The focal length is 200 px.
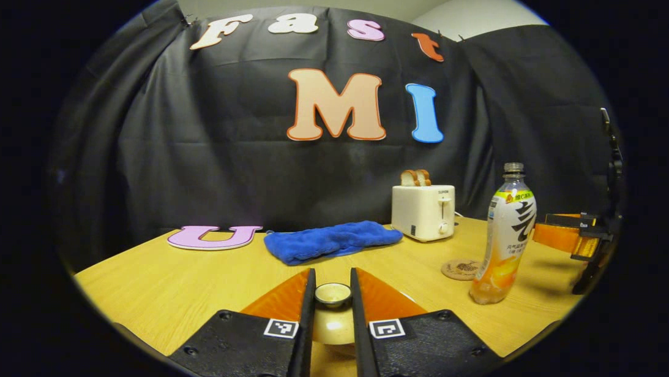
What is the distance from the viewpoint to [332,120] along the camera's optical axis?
67.5 cm

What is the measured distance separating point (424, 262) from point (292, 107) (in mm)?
677

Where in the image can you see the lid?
[333,294]

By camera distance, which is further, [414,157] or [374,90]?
[414,157]

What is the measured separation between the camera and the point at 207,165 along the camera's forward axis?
0.629 meters

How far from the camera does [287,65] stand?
62.4cm

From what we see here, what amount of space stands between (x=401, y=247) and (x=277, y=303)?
44.2 centimetres

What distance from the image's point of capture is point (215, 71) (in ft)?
1.904

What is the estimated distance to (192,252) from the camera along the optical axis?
0.378 metres

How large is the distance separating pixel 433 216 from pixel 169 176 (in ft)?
3.065

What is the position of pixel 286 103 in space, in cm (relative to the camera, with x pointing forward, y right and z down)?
(63.9, -17.5, -34.9)

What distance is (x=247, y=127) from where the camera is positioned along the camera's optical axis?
0.644 metres

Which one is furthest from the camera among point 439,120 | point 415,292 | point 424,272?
point 439,120

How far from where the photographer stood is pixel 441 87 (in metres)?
0.783

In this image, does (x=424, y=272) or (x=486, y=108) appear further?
(x=486, y=108)

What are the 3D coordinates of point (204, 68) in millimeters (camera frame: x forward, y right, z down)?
(567, -586, -597)

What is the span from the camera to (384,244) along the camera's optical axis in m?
0.498

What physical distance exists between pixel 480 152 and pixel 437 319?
1.090m
